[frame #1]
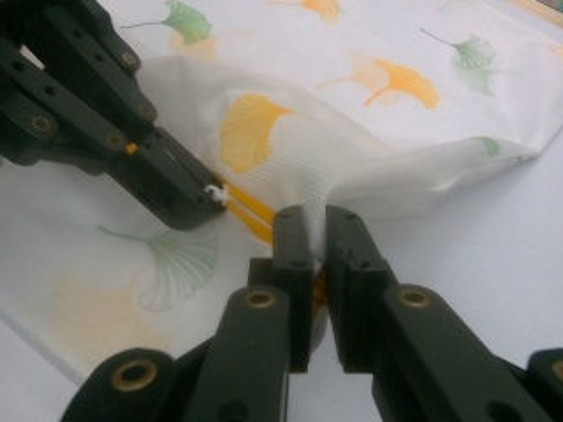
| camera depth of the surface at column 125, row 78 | 0.153 m. |
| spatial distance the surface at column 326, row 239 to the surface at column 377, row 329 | 0.030 m. |
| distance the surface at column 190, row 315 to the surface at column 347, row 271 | 0.102 m. |
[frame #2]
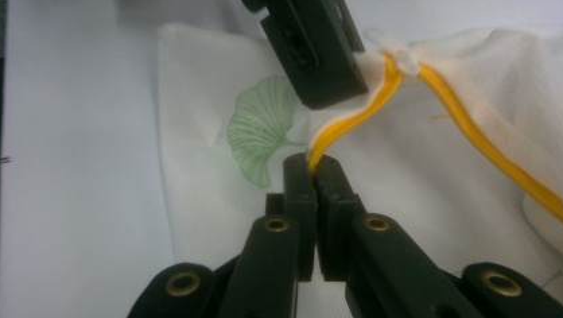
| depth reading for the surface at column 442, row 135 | 0.147 m. |
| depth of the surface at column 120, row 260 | 0.114 m. |
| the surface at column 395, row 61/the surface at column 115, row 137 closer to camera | The surface at column 395, row 61. |
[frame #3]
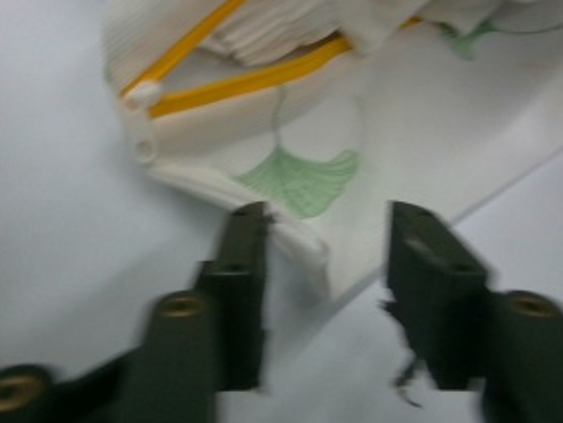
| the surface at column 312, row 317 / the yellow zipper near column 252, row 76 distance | 0.088 m. |
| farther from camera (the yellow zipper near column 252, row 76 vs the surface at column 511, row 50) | The surface at column 511, row 50. |
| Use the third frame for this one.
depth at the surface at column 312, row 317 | 0.132 m. |
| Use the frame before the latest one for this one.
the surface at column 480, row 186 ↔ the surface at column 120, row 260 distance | 0.161 m. |
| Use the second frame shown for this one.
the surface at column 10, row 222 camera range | 0.117 m. |
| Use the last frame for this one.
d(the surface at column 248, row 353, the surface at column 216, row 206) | 0.072 m. |
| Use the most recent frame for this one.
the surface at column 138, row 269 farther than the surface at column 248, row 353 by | 0.059 m. |
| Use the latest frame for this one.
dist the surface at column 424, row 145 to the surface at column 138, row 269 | 0.114 m. |
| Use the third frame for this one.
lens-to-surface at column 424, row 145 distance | 0.167 m. |
